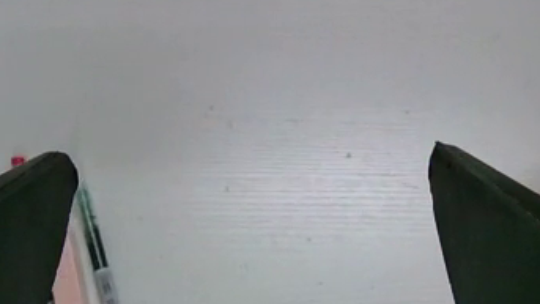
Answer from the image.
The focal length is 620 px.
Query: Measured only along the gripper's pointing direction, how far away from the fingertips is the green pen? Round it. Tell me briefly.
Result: It's 3 inches.
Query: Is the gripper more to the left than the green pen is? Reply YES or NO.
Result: NO
